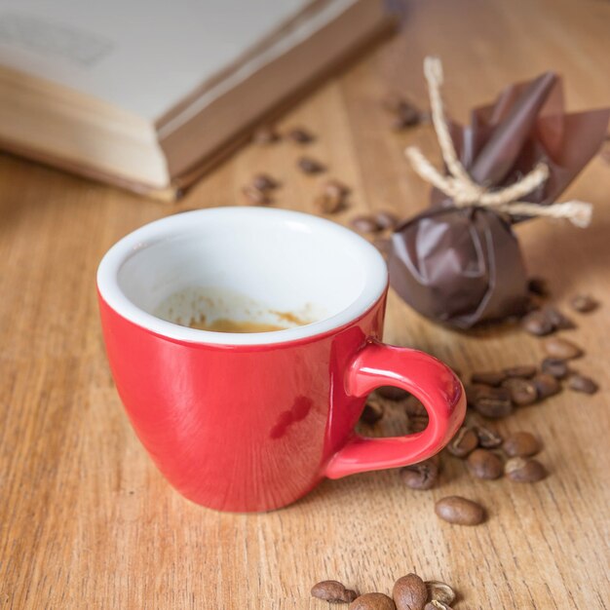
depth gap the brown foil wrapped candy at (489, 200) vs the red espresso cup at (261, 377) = 0.093 m
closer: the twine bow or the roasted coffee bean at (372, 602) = the roasted coffee bean
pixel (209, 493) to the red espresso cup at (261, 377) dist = 0.040 m
